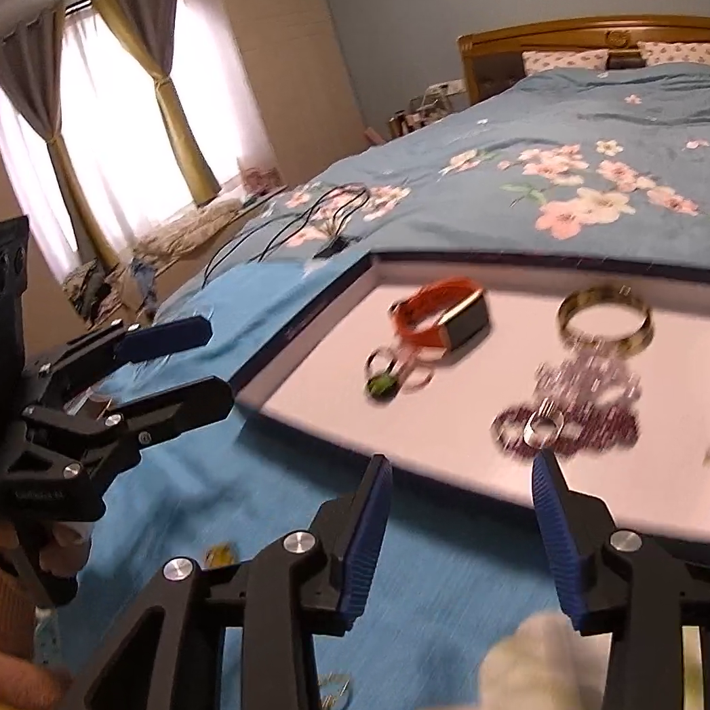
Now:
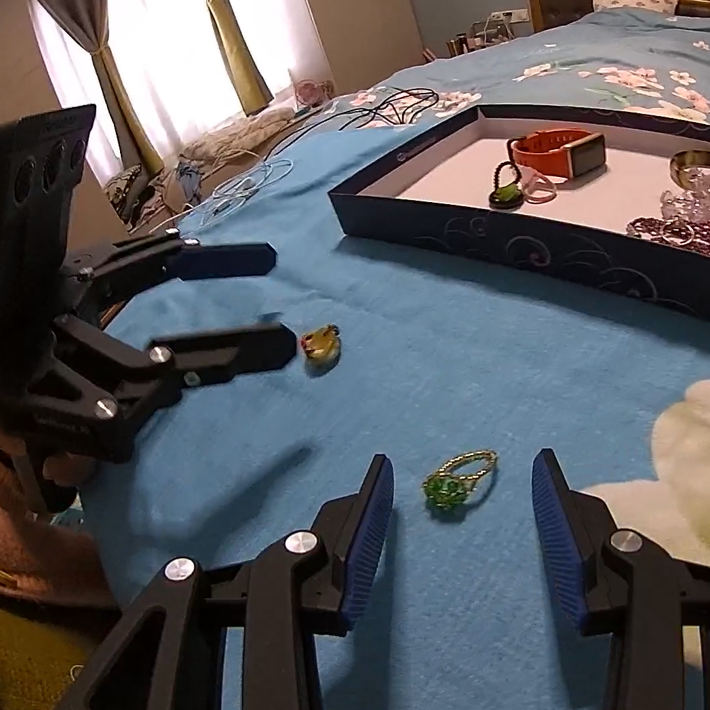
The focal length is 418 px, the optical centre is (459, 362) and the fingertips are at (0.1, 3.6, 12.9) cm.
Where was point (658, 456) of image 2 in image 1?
[485, 686]
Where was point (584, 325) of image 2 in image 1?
[432, 556]
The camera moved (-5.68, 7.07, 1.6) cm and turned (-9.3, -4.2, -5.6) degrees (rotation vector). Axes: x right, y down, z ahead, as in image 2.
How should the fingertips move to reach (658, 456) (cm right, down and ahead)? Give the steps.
Match in image 1: (485, 686)
Lens distortion: too large to triangulate
Estimated depth ~ 12.3 cm
Right of the camera ~ 6.5 cm
Down from the camera ~ 3.1 cm
From the fingertips = (right, down, depth) - fingertips = (6.5, 3.1, 12.3) - (0.1, 3.6, 12.9) = (6.4, -0.5, -0.6) cm
Between the fingers? no
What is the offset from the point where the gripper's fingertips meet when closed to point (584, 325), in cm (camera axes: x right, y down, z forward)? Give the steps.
Match in image 1: (432, 556)
Lens distortion: too large to triangulate
Estimated depth ~ 16.7 cm
Right of the camera = (x - centre x) * depth / focal length = (584 - 459) * 16.7 / 418 = 5.0 cm
Down from the camera = (y - centre y) * depth / focal length = (325 - 362) * 16.7 / 418 = -1.5 cm
From the fingertips = (right, down, depth) - fingertips = (5.0, -1.5, 16.7) - (0.1, 3.6, 12.9) = (4.9, -5.1, 3.8) cm
Between the fingers? no
